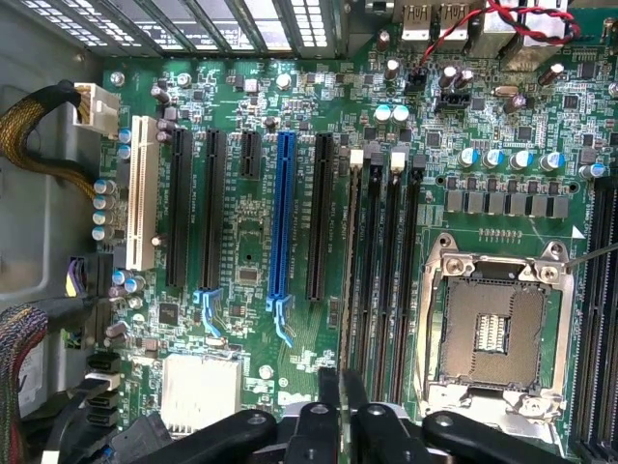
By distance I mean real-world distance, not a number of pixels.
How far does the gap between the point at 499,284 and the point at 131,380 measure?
0.222 metres

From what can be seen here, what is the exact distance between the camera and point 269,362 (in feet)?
0.723

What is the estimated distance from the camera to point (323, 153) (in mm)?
204

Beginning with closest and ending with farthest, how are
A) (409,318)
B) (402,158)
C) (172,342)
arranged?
(402,158), (409,318), (172,342)

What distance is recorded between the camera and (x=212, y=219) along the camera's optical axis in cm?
21.3

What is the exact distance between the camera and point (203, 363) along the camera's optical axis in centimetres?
21.8

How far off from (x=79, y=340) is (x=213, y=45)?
0.583 feet

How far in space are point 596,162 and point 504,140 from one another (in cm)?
4.7

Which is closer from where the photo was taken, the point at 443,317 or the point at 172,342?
the point at 443,317

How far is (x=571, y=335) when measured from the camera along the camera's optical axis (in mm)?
198

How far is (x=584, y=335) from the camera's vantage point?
19.6cm

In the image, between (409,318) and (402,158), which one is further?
(409,318)

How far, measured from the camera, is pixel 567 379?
0.199 meters

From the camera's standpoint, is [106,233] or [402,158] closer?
[402,158]

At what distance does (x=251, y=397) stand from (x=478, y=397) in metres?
0.126

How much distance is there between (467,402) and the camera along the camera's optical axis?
202mm

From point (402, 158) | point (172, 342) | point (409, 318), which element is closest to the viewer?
point (402, 158)

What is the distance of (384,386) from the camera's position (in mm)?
210

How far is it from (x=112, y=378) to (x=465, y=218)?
224 millimetres

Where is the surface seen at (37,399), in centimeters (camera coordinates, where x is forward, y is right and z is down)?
(20.8, -15.0, 9.0)

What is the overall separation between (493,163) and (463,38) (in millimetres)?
63

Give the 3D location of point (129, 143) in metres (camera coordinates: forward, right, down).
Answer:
(0.219, -0.103, -0.054)

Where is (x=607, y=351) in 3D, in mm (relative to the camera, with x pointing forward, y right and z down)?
(193, 154, 59)
